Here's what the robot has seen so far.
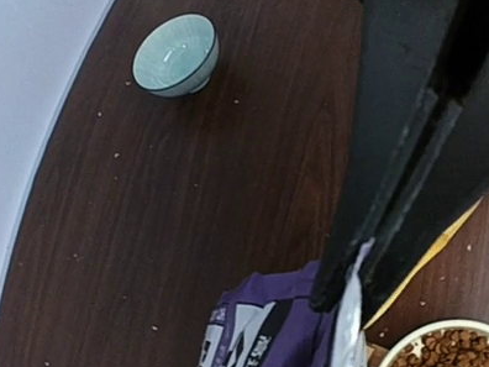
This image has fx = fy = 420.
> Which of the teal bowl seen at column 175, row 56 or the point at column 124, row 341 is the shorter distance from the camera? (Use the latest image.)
the point at column 124, row 341
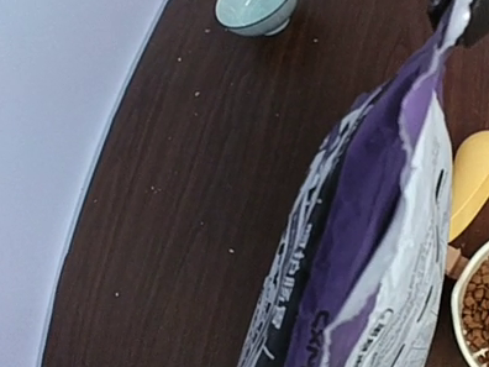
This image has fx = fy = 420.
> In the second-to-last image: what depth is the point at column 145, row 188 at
about 48.2 centimeters
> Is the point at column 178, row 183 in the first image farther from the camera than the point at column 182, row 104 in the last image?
no
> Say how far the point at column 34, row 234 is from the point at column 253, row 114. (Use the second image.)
about 37.0 centimeters
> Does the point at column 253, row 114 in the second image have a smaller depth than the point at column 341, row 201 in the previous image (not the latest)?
no
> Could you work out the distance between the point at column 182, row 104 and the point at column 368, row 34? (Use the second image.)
about 26.1 centimeters
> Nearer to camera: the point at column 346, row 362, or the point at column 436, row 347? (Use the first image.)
the point at column 346, row 362
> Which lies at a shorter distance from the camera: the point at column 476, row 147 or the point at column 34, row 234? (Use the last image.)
the point at column 476, row 147
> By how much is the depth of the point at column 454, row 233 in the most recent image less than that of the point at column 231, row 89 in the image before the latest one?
17.5 centimeters
